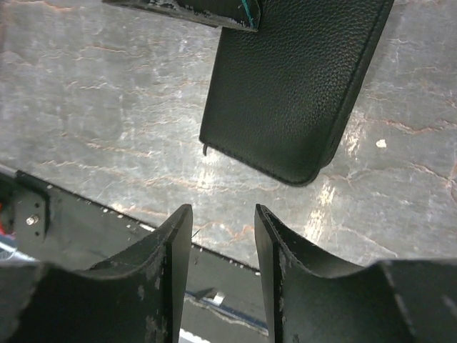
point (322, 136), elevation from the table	30 millimetres
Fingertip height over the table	100 millimetres
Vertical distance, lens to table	230 millimetres
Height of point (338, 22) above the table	25 millimetres
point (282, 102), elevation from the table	25 millimetres
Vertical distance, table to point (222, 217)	0 millimetres
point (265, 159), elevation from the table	28 millimetres
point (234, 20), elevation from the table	52 millimetres
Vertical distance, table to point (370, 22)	26 millimetres
